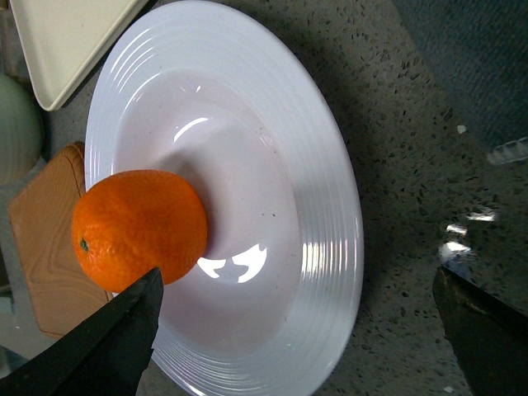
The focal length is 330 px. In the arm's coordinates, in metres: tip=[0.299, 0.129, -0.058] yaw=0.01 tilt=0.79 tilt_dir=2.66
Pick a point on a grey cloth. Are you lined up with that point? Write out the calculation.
Grey cloth: pixel (472, 43)
Going straight down, the gripper lands at: (338, 252)
Offset right in the image ≈ 0.032 m
Offset up in the image ≈ 0.072 m
Image right, in the arm's axes = (cos(yaw), sin(yaw)) = (cos(0.01), sin(0.01)) = (1.000, 0.010)
Image up, in the arm's axes = (-sin(yaw), cos(yaw)) = (-0.010, 1.000)
Move = offset right · image right + offset up · image up = 0.032 · (1.000, 0.010) + 0.072 · (-0.010, 1.000) = (0.031, 0.072) m
New position = tip + move = (0.299, 0.129) + (0.031, 0.072) = (0.330, 0.201) m
Distance to move = √(0.031² + 0.072²) = 0.078 m
Lined up (within 0.02 m)? 0.078 ≥ 0.02, so no
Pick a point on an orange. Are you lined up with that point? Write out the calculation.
Orange: pixel (140, 220)
Going straight down, the gripper lands at: (338, 252)
Offset right in the image ≈ -0.096 m
Offset up in the image ≈ 0.000 m
Image right, in the arm's axes = (cos(yaw), sin(yaw)) = (cos(0.01), sin(0.01)) = (1.000, 0.010)
Image up, in the arm's axes = (-sin(yaw), cos(yaw)) = (-0.010, 1.000)
Move = offset right · image right + offset up · image up = -0.096 · (1.000, 0.010) + 0.000 · (-0.010, 1.000) = (-0.096, -0.001) m
New position = tip + move = (0.299, 0.129) + (-0.096, -0.001) = (0.203, 0.128) m
Distance to move = √((-0.096)² + (-0.001)²) = 0.096 m
Lined up (within 0.02 m)? 0.096 ≥ 0.02, so no
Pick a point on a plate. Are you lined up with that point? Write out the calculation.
Plate: pixel (204, 99)
Going straight down, the gripper lands at: (338, 252)
Offset right in the image ≈ -0.092 m
Offset up in the image ≈ 0.062 m
Image right, in the arm's axes = (cos(yaw), sin(yaw)) = (cos(0.01), sin(0.01)) = (1.000, 0.010)
Image up, in the arm's axes = (-sin(yaw), cos(yaw)) = (-0.010, 1.000)
Move = offset right · image right + offset up · image up = -0.092 · (1.000, 0.010) + 0.062 · (-0.010, 1.000) = (-0.093, 0.061) m
New position = tip + move = (0.299, 0.129) + (-0.093, 0.061) = (0.206, 0.190) m
Distance to move = √((-0.093)² + 0.061²) = 0.111 m
Lined up (within 0.02 m)? 0.111 ≥ 0.02, so no
